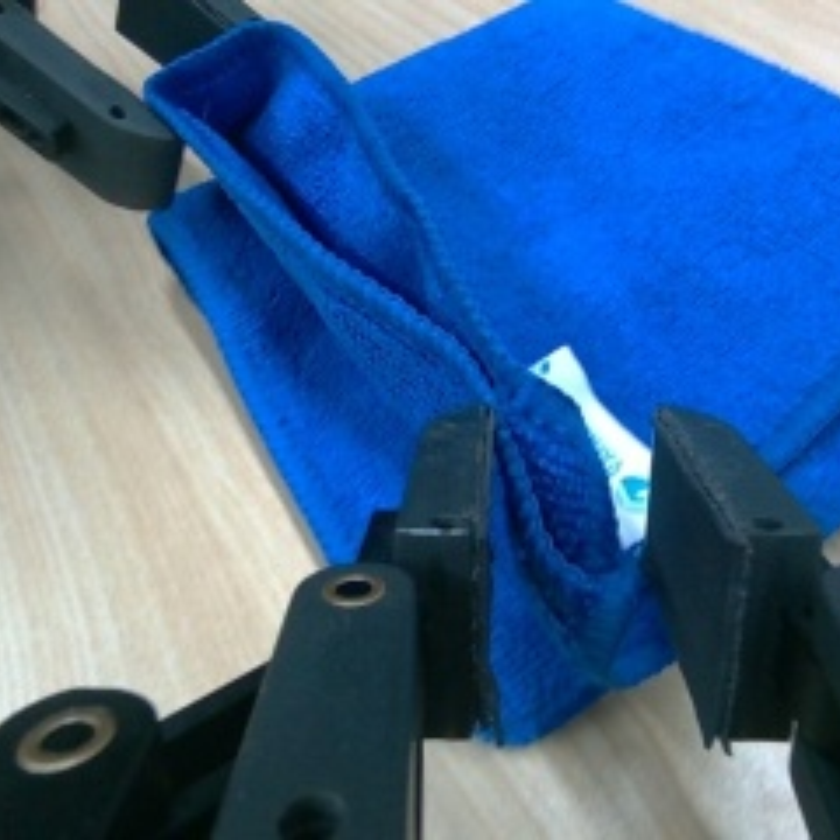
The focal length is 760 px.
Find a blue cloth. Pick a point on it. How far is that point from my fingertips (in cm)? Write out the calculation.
Where the fingertips would meet: at (565, 477), depth ≈ 11.2 cm
Blue cloth: at (582, 183), depth ≈ 17.2 cm
Forward = object depth − fingertip depth = 17.2 − 11.2 = 6.0 cm
Right of the fingertips ≈ 0.9 cm
Down from the fingertips ≈ -6.2 cm
Distance = √(forward² + right² + down²) = √(6.0² + 0.9² + (-6.2)²) = 8.7 cm
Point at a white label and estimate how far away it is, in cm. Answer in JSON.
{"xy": [624, 453], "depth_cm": 12.4}
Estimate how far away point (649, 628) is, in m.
0.099
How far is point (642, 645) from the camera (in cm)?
9.8
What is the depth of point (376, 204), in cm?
14.1
